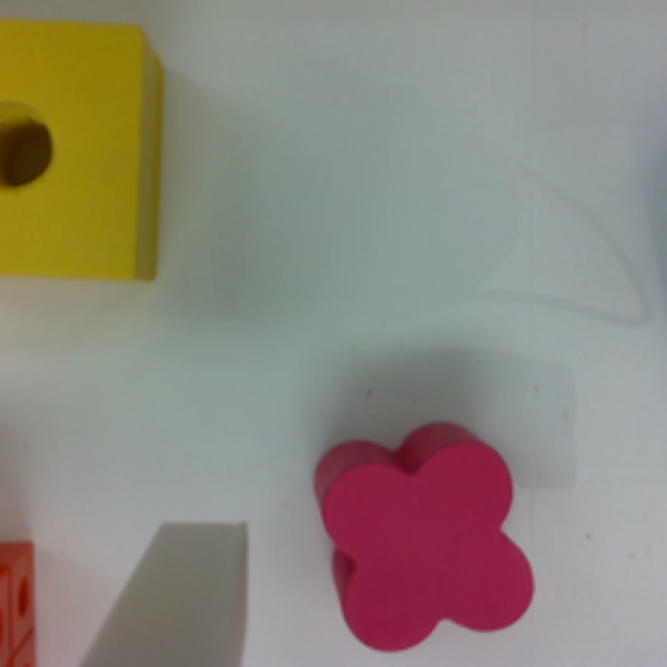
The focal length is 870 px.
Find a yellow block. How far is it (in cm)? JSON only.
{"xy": [21, 158], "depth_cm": 19.4}
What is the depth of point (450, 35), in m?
0.20
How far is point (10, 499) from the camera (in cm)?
20.2
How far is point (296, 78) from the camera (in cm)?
20.1
